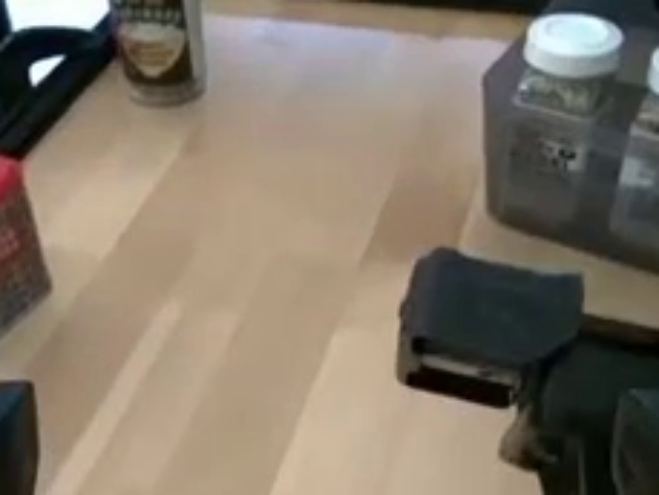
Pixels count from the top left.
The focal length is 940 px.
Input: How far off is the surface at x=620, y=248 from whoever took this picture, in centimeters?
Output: about 51.1cm
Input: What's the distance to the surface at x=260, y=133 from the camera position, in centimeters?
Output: about 61.9cm
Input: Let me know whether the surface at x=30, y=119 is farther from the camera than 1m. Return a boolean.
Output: false
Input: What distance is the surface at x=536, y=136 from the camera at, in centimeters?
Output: about 49.4cm
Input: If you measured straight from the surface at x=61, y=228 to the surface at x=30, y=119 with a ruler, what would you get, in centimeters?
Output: about 11.5cm
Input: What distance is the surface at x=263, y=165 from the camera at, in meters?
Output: about 0.589m
